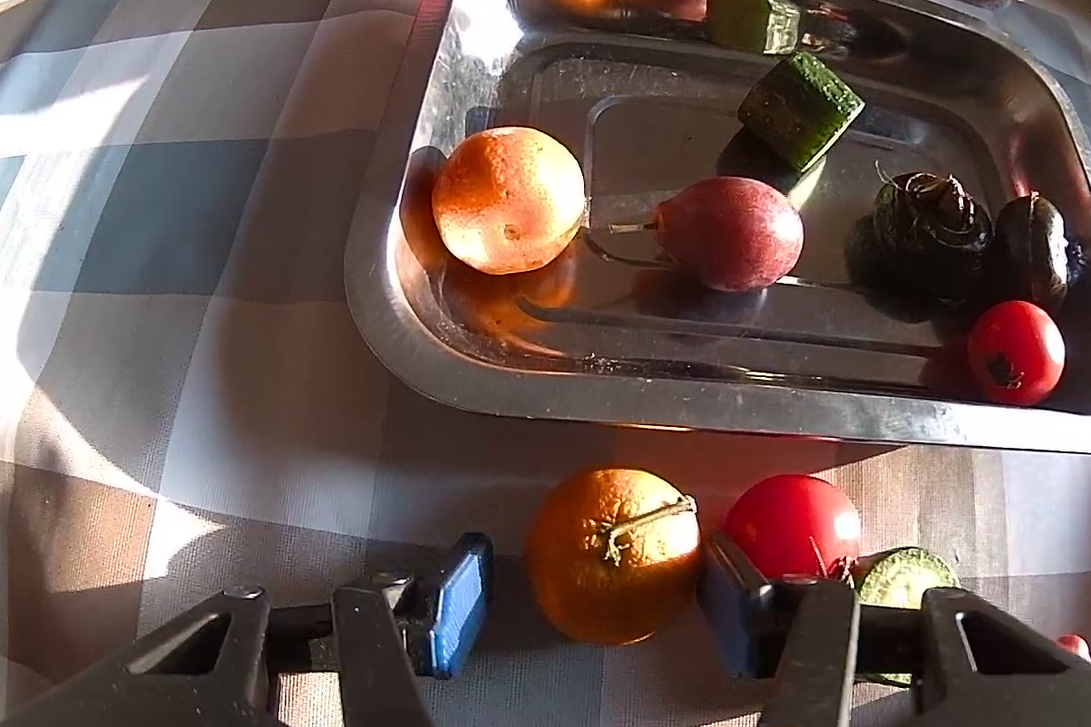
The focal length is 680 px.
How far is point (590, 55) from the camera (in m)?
0.226
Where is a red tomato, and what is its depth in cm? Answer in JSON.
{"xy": [790, 524], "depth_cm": 15.2}
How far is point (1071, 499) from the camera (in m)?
0.189
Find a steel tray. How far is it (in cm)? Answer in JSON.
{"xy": [392, 305], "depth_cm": 15.4}
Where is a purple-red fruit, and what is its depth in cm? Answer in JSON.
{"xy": [731, 234], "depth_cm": 17.3}
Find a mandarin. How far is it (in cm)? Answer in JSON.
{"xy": [505, 198], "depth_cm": 16.4}
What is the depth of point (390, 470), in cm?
17.3
